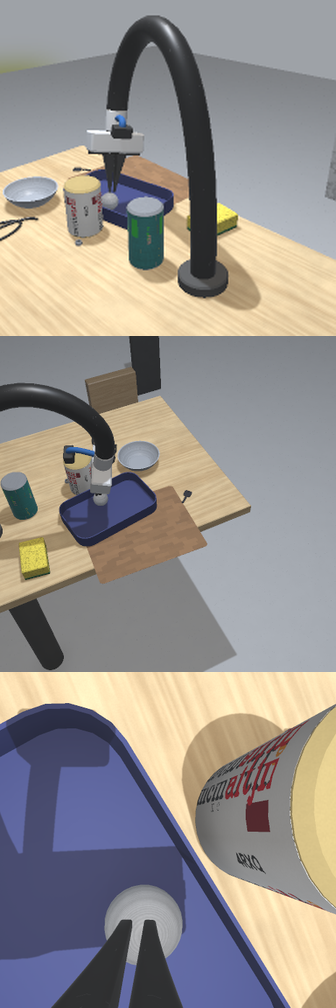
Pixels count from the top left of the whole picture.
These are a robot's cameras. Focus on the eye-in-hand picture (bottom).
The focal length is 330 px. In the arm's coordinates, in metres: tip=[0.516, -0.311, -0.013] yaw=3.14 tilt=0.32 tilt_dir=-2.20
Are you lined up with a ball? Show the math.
Ball: at (142, 909)
Where the gripper would land: (136, 919)
Gap right in the image ≈ 0.003 m
Gap up in the image ≈ 0.004 m
Image right, in the arm's axes = (cos(yaw), sin(yaw)) = (cos(3.14), sin(3.14)) = (-1.000, 0.002)
Image up, in the arm's axes = (-sin(yaw), cos(yaw)) = (-0.002, -1.000)
Move = gap right × image right + gap up × image up = 0.003 × (-1.000, 0.002) + 0.004 × (-0.002, -1.000) = (-0.003, -0.004) m
Target = tip + move = (0.516, -0.311) + (-0.003, -0.004) = (0.513, -0.315) m
Distance to move = √((-0.003)² + (-0.004)²) = 0.005 m
Lined up (within 0.02 m)? 0.005 < 0.02, so yes
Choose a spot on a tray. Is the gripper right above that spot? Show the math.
Tray: at (59, 867)
Where the gripper would land: (136, 919)
Gap right in the image ≈ -0.039 m
Gap up in the image ≈ 0.020 m
Image right, in the arm's axes = (cos(yaw), sin(yaw)) = (cos(3.14), sin(3.14)) = (-1.000, 0.002)
Image up, in the arm's axes = (-sin(yaw), cos(yaw)) = (-0.002, -1.000)
Move = gap right × image right + gap up × image up = -0.039 × (-1.000, 0.002) + 0.020 × (-0.002, -1.000) = (0.039, -0.020) m
Target = tip + move = (0.516, -0.311) + (0.039, -0.020) = (0.555, -0.331) m
Distance to move = √(0.039² + (-0.020)²) = 0.044 m
Lined up (within 0.02 m)? 0.044 ≥ 0.02, so no
